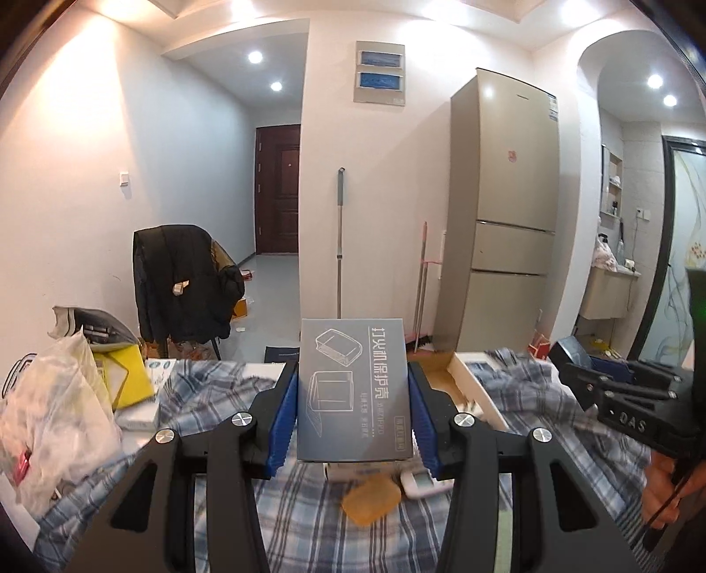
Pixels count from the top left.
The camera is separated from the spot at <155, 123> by 1388 mm.
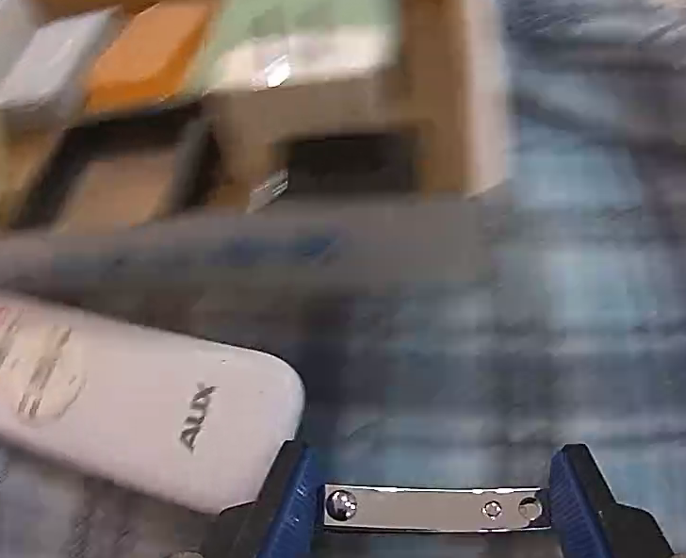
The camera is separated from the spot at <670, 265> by 149 mm.
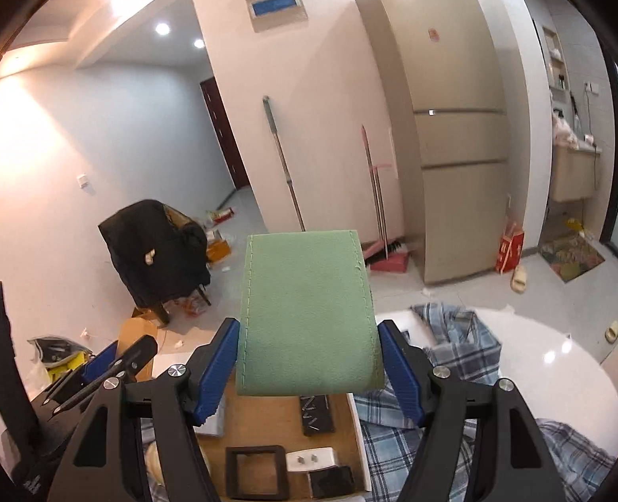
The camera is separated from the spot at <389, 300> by 1306 mm.
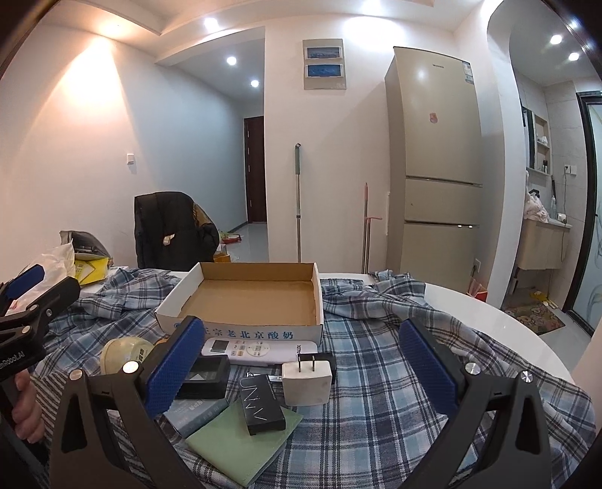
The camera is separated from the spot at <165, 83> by 1747 mm.
